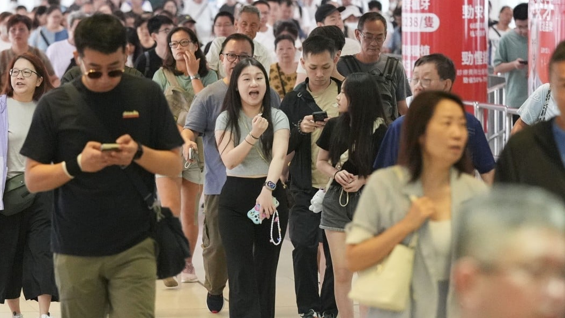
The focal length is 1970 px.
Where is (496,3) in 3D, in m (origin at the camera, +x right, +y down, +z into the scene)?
(5.91, -4.29, 54.44)

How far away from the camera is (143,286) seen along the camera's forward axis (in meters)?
7.92

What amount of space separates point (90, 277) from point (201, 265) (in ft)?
29.3

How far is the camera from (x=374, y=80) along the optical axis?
445 inches

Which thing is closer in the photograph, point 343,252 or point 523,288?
point 523,288

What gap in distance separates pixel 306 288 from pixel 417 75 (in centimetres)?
234

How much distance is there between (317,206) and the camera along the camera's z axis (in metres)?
11.9

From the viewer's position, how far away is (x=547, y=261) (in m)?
3.64

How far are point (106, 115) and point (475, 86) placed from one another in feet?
41.8

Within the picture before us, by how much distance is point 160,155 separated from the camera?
782cm

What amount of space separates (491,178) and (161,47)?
9.67 meters

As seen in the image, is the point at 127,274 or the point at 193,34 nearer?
the point at 127,274

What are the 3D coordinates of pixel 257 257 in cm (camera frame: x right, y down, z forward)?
(-15, 58, 1162)

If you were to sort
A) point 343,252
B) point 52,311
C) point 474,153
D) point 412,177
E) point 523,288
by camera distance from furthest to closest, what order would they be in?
point 52,311
point 343,252
point 474,153
point 412,177
point 523,288

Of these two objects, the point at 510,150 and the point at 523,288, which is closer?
the point at 523,288

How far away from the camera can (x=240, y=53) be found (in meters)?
13.6

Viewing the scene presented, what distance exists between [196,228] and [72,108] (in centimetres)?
744

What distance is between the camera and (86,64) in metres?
7.73

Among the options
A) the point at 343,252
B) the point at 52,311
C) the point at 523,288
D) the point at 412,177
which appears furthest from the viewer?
the point at 52,311

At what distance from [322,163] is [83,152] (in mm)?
4186

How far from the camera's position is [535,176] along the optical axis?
6.95 metres

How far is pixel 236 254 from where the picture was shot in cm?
1129

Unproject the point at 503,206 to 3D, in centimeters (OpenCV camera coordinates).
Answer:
(43, 9, 383)
